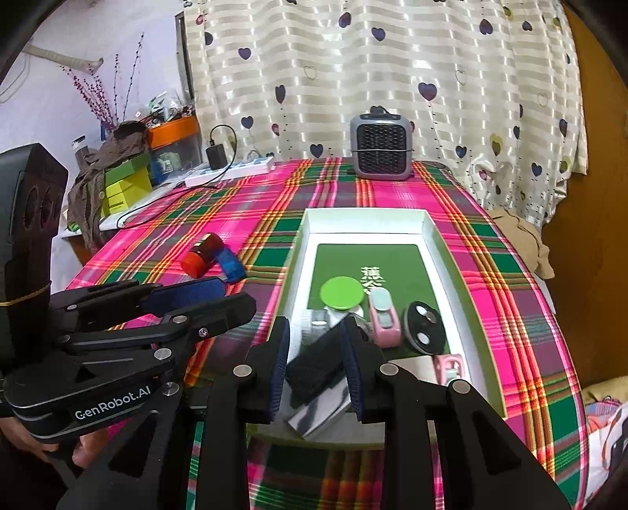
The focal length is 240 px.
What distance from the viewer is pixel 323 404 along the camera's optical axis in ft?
0.439

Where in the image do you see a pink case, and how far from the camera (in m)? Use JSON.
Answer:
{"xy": [385, 321], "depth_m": 0.168}

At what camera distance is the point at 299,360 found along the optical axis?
143 mm

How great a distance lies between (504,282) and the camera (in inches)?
7.77

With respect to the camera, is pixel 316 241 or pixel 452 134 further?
pixel 452 134

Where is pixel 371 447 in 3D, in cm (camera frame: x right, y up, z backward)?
(3.6, -11.2, -11.3)

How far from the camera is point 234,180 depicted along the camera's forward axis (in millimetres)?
556

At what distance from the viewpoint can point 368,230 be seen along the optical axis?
11.32 inches

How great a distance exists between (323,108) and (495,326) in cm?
73.2

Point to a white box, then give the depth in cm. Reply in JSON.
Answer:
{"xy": [364, 214], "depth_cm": 27.7}

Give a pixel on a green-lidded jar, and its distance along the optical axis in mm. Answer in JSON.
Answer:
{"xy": [342, 294], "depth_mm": 179}

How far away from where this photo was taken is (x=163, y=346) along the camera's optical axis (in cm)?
8.0

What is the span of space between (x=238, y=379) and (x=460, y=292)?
6.94 inches

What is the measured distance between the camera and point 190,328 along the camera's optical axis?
0.321 ft

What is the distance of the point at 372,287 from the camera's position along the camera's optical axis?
0.720 feet

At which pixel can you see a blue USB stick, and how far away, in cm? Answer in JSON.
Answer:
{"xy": [232, 267], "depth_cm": 25.0}

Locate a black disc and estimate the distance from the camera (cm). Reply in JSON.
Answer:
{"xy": [424, 325], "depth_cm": 15.6}

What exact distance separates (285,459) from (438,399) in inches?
4.24

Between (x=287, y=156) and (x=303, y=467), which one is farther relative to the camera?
(x=287, y=156)

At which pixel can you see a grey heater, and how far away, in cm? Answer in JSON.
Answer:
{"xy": [380, 147], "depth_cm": 39.8}

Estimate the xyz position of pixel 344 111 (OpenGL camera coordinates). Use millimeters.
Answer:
(100, 480, -650)

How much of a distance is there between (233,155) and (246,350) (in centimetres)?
77.0
